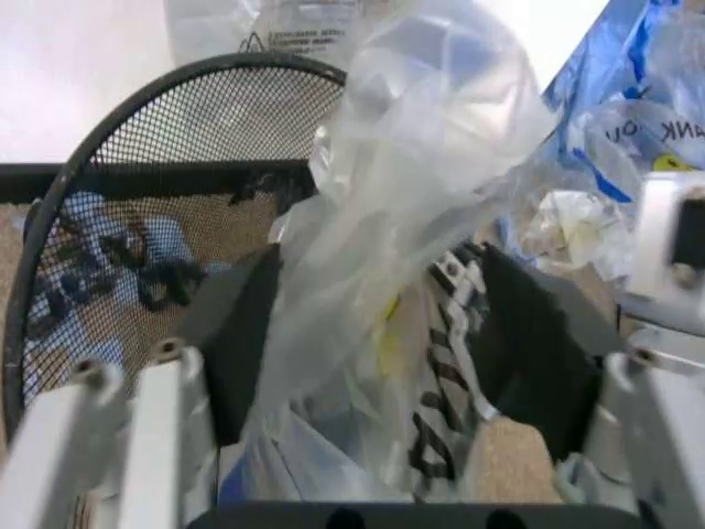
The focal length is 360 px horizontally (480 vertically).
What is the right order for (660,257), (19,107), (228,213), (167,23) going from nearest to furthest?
(660,257) < (167,23) < (19,107) < (228,213)

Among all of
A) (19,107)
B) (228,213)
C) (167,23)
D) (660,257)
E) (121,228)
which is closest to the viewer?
(660,257)

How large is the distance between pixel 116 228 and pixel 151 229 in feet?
0.14

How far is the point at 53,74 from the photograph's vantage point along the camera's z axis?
36.3 cm

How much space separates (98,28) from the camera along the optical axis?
348 millimetres

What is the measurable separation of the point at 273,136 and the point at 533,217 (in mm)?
534

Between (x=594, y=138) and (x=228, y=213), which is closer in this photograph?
(x=228, y=213)

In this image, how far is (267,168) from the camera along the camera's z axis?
0.56 metres

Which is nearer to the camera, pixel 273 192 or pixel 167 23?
pixel 167 23

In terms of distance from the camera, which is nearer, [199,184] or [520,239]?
[199,184]

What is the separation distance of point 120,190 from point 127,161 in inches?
1.58

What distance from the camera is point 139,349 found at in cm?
43.9

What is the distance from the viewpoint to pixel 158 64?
391 mm

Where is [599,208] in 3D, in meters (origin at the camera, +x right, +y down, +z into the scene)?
(0.478, -0.083, 0.677)

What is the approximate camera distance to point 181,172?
1.660ft

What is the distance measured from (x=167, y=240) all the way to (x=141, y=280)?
5.4 centimetres

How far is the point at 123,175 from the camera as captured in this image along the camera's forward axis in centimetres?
47.5

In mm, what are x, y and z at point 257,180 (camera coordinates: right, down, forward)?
(-143, -102, 559)

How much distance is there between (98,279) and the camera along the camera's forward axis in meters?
0.45

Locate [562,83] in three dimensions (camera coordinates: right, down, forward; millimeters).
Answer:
(497, -321, 827)

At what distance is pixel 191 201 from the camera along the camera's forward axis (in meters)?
0.54

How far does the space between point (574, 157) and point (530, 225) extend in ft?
0.50

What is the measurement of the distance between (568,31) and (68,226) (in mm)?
769
